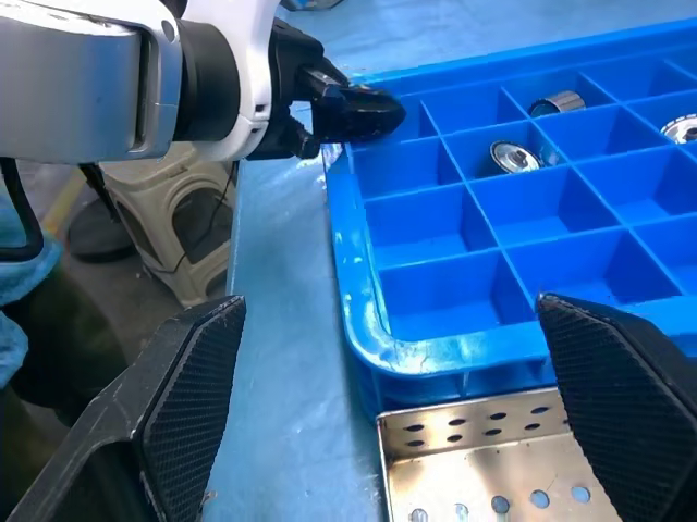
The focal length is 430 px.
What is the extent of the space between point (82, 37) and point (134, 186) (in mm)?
909

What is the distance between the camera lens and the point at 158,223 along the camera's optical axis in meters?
1.035

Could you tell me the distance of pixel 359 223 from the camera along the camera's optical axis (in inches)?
7.79

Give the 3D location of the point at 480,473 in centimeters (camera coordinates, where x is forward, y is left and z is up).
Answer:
(16.7, -5.3, -8.4)

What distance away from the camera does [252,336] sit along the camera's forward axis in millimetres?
229

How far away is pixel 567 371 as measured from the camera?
0.294 feet

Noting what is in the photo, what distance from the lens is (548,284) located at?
0.209 metres

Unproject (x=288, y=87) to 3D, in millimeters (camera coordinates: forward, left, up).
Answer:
(201, 26, 79)

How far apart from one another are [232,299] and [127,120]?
3.60 inches

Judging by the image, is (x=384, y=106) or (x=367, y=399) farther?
(x=384, y=106)

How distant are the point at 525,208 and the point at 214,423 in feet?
0.704

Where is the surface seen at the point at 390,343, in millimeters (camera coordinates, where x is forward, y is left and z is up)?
(148, -16, -29)

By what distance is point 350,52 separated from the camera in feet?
1.661

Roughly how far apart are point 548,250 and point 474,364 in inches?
3.40

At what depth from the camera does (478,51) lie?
464mm

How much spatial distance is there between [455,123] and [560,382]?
0.253 meters

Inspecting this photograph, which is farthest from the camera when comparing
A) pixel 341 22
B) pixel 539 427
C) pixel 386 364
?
pixel 341 22

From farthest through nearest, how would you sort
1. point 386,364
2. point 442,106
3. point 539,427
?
point 442,106 → point 539,427 → point 386,364

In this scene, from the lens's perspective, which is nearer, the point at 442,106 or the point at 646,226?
the point at 646,226

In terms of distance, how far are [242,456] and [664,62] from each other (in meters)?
0.364

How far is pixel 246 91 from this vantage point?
179 mm

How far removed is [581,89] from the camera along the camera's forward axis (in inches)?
11.78

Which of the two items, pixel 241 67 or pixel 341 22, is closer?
pixel 241 67
